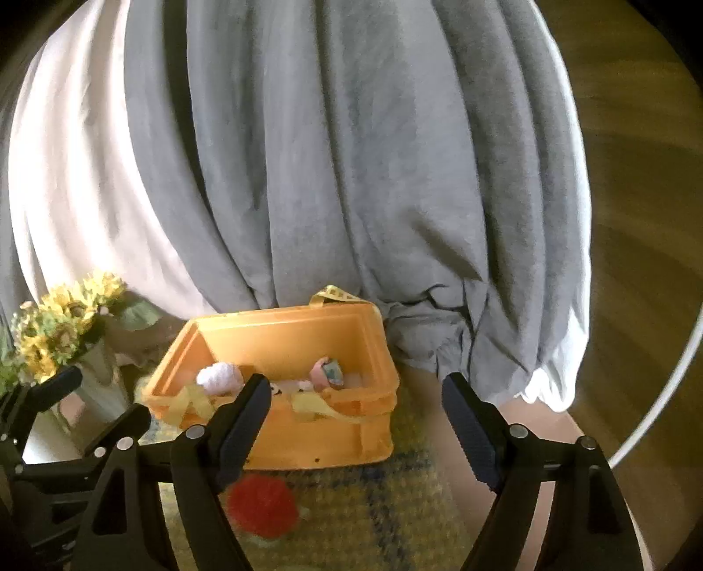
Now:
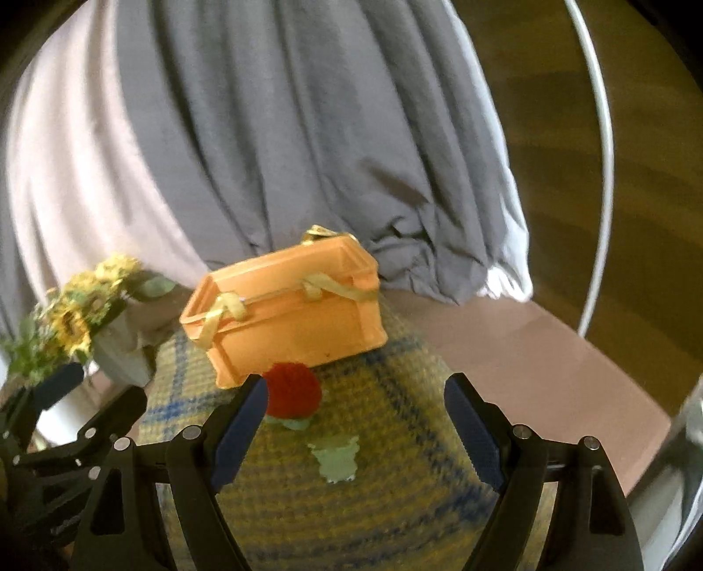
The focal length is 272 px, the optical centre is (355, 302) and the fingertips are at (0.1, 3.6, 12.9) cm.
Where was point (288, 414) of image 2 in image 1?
[257, 532]
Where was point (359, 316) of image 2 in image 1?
[362, 435]
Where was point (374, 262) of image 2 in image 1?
[395, 378]
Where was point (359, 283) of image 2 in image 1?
[368, 407]
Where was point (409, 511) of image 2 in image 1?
out of view
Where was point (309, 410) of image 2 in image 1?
[280, 534]
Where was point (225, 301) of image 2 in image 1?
[192, 399]
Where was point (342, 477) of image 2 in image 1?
out of view
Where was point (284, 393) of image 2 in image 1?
[254, 512]
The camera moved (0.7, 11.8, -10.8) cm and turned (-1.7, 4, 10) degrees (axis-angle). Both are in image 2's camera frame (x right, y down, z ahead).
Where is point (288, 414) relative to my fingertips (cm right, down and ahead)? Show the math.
In image 1: (257, 532)
Lens distortion: too large to triangulate
Estimated depth ~ 30.0 cm
Right of the camera ~ -8.0 cm
Down from the camera ~ 13.5 cm
Offset = (right, down, depth) - fingertips = (-8.0, 13.5, 30.0) - (0.1, 3.6, 12.9) = (-8.1, 9.9, 17.1) cm
If I closed now, would that point be between the fingertips? no
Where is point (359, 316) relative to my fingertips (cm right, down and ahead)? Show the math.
In image 1: (362, 435)
Lens distortion: too large to triangulate
Estimated depth ~ 39.5 cm
Right of the camera = (x - centre x) * depth / focal length = (359 - 355) * 39.5 / 272 = 0.6 cm
Down from the camera = (y - centre y) * depth / focal length = (316 - 302) * 39.5 / 272 = 2.0 cm
Offset = (right, down, depth) - fingertips = (0.6, 2.0, 39.5) - (0.1, 3.6, 12.9) = (0.5, -1.6, 26.6) cm
If I closed now, would that point be between the fingertips? no
